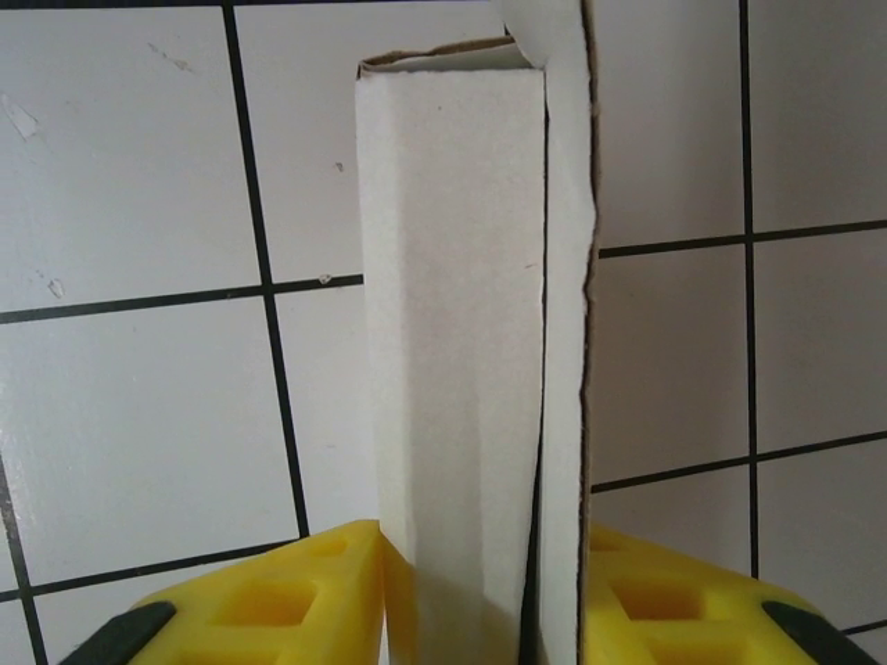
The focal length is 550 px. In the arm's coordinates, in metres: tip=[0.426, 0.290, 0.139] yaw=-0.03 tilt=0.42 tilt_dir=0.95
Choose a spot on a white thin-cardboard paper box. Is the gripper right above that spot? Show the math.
White thin-cardboard paper box: pixel (478, 204)
Going straight down, the gripper lands at: (455, 540)
Gap right in the image ≈ -0.002 m
Gap up in the image ≈ 0.053 m
Image right, in the arm's axes = (cos(yaw), sin(yaw)) = (cos(-0.03), sin(-0.03)) = (1.000, -0.030)
Image up, in the arm's axes = (-sin(yaw), cos(yaw)) = (0.030, 1.000)
Move = gap right × image right + gap up × image up = -0.002 × (1.000, -0.030) + 0.053 × (0.030, 1.000) = (0.000, 0.053) m
New position = tip + move = (0.426, 0.290) + (0.000, 0.053) = (0.426, 0.343) m
Length of the move = √(0.000² + 0.053²) = 0.053 m
Lined up (within 0.02 m)? 0.053 ≥ 0.02, so no
